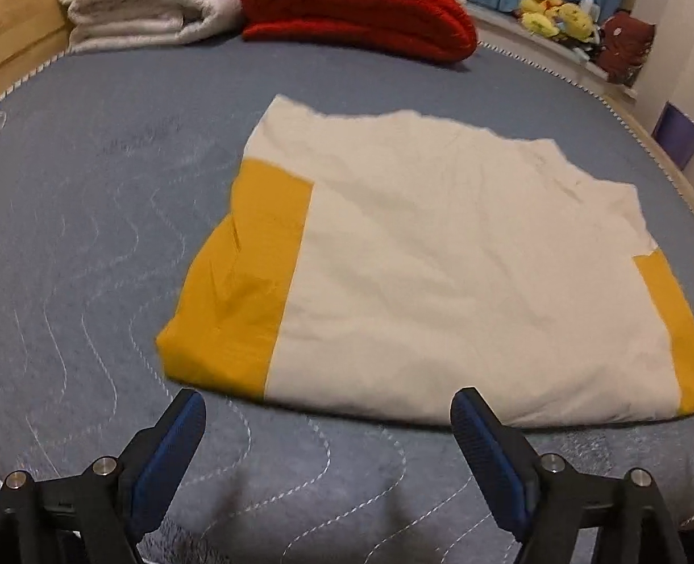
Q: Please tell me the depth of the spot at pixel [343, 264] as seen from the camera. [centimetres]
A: It's about 25.8 centimetres away.
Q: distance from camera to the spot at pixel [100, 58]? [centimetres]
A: Somewhere near 61.2 centimetres.
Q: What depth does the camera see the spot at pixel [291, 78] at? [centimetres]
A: The camera is 56.8 centimetres from the spot at pixel [291, 78].
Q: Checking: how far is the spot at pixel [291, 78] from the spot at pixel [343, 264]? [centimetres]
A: ~48.8 centimetres
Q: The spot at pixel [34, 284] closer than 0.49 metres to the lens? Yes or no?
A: yes
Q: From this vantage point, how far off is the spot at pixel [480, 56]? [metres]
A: 0.953 metres from the camera.
